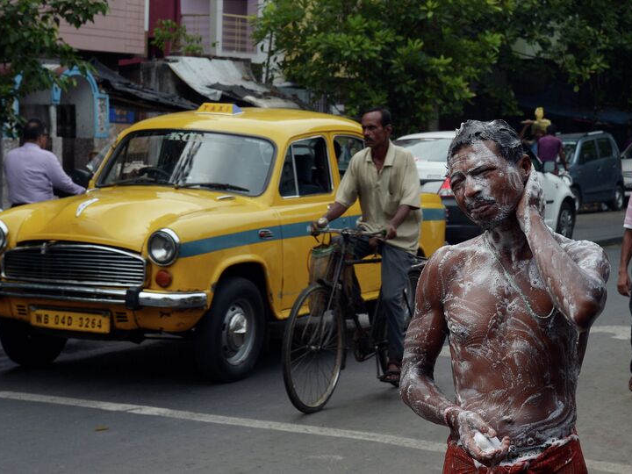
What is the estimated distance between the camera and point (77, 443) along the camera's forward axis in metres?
6.36

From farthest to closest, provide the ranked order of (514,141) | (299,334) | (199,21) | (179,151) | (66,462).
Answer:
1. (199,21)
2. (179,151)
3. (299,334)
4. (66,462)
5. (514,141)

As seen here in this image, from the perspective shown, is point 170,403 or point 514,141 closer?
point 514,141

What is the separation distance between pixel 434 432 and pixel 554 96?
93.9 feet

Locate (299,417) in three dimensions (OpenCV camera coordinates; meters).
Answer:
(-0.10, 1.13, 7.10)

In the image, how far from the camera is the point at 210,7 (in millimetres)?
28538

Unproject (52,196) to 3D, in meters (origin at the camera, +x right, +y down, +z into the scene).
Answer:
(-2.80, -0.43, 12.03)

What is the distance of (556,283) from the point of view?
8.21 feet

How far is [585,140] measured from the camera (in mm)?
25349

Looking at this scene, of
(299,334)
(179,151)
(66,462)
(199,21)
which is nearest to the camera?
(66,462)

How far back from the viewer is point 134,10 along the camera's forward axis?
914 inches

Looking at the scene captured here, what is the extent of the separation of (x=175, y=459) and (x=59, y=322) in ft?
7.07

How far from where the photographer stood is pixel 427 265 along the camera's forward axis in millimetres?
2942

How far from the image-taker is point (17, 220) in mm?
8266

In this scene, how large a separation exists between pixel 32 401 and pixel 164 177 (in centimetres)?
216

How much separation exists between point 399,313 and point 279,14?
14.9 meters

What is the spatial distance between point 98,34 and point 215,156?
47.1 ft

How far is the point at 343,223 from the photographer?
914 centimetres

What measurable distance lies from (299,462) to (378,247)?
215 cm

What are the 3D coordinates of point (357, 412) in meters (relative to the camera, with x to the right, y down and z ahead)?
(0.27, 1.12, 7.22)

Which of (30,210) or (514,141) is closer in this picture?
(514,141)

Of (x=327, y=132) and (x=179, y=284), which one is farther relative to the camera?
(x=327, y=132)

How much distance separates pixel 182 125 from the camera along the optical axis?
29.7 ft
